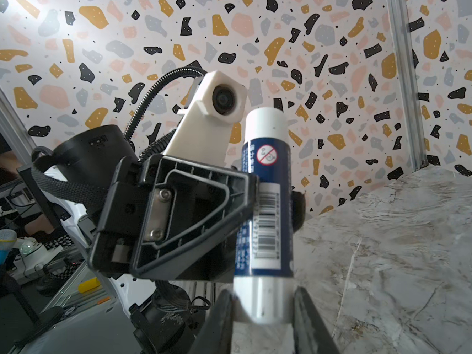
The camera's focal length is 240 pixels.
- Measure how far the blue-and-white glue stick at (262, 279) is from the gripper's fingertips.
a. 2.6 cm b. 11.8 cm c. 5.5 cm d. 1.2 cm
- d
